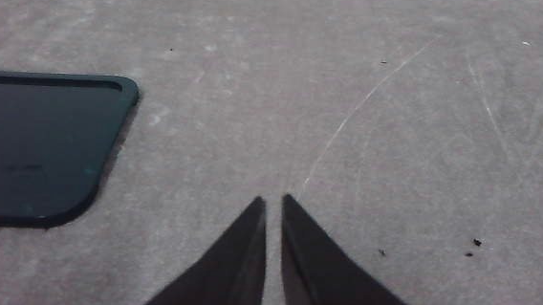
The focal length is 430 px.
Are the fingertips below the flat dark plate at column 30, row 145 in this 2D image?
Yes.
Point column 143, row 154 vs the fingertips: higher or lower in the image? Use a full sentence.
Point column 143, row 154 is higher in the image.
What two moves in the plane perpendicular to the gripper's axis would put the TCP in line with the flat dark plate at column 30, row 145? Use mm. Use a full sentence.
To center the flat dark plate at column 30, row 145 on the tool axis, the gripper moves 171 mm left and 64 mm down.
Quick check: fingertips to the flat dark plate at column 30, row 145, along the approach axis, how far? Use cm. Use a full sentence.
The flat dark plate at column 30, row 145 lies ahead of the gripper tips, along the gripper axis, by 17.1 cm.
